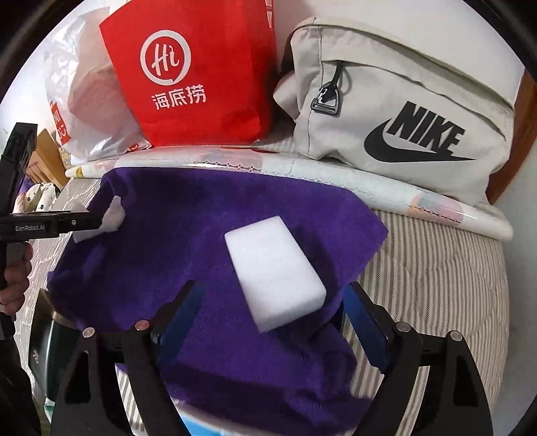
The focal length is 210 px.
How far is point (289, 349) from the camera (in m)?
0.137
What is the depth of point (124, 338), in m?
0.057
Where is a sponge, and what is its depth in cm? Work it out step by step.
Location: (273, 271)
Opposite edges: (240, 284), (307, 258)
Size in the image = √((307 − 240)² + (284 − 258)²) = 72 px
Physical size ≈ 5.0 cm
Distance = focal length × physical size ÷ size in the image = 210 × 5.0 ÷ 72 = 14.6 cm
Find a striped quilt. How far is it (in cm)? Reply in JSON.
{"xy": [436, 285], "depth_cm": 16.2}
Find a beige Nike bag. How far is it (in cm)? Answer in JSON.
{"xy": [402, 100], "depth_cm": 14.4}
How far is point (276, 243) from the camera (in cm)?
15.0
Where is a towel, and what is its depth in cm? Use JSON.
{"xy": [201, 218], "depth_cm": 21.5}
